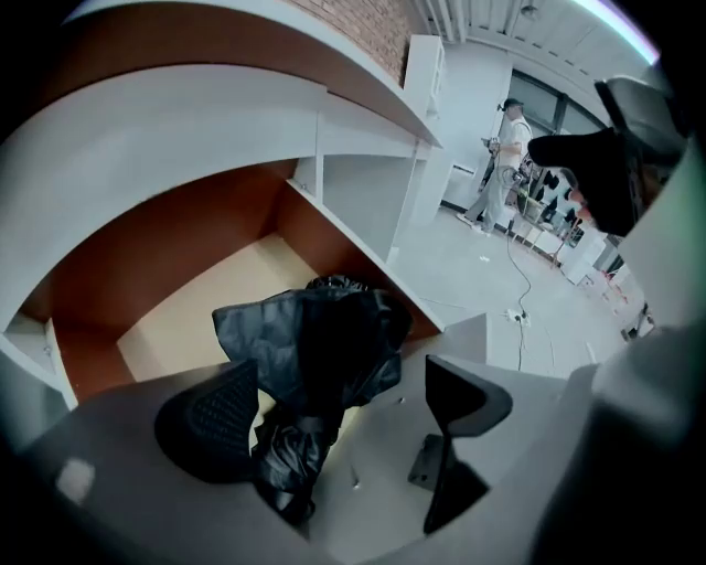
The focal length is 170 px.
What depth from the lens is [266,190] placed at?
17.1 cm

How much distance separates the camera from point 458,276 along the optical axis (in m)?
1.134

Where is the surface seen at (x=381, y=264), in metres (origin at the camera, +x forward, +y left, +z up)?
(0.185, -0.034, 0.018)

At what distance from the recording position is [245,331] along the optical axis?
0.097m

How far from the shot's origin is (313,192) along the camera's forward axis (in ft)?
0.612

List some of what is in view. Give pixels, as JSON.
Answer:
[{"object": "crumpled black folded umbrella", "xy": [314, 348]}]

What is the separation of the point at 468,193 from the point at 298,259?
305.4 centimetres

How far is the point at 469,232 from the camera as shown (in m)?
1.864

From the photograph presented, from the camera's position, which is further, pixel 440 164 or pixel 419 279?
pixel 440 164

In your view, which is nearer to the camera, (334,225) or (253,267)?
(334,225)

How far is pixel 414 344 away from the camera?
0.213 meters

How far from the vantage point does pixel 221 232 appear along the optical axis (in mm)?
165

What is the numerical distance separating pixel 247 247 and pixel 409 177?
58.8cm

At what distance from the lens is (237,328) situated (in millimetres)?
94

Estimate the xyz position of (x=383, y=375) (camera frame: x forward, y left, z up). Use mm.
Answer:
(164, -35, -104)

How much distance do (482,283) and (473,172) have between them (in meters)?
2.018

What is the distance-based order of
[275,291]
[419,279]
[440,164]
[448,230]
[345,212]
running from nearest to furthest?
1. [275,291]
2. [345,212]
3. [419,279]
4. [440,164]
5. [448,230]
